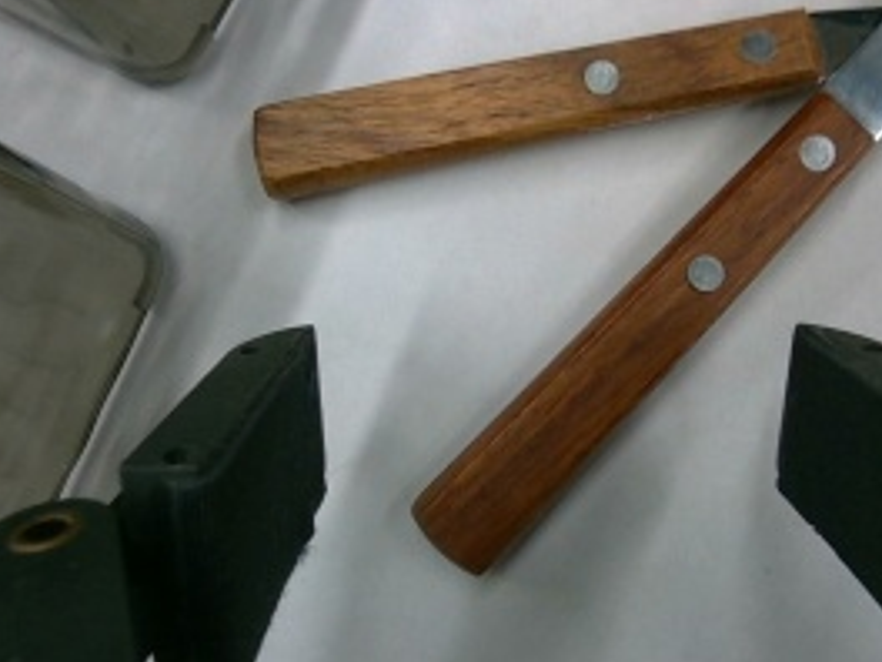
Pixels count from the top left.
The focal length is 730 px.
how long the riveted wooden handle at (345, 138) is? [inches]
3.8
Compute the depth of the riveted wooden handle at (345, 138) in camera coordinates. [inches]
4.9
How wide is the riveted wooden handle at (345, 138), for grasping purposes? [inches]
0.5
